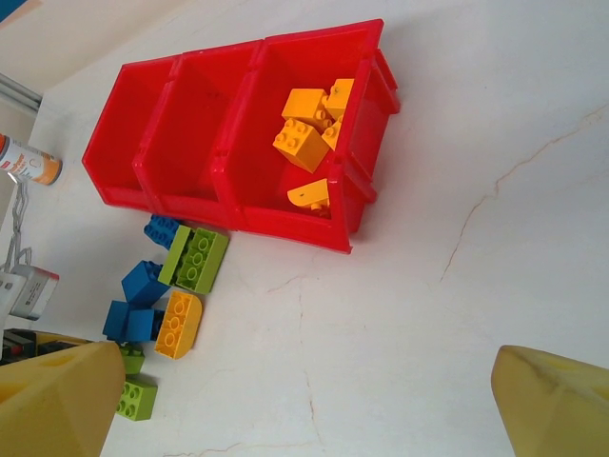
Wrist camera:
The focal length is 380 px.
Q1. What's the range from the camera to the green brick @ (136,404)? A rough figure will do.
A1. 37 cm

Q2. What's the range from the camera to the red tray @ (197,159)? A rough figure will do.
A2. 45 cm

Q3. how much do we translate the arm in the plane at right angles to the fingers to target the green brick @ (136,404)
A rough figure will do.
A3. left: 17 cm, then down: 25 cm

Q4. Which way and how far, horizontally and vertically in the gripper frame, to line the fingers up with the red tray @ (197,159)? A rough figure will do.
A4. left: 13 cm, then down: 5 cm

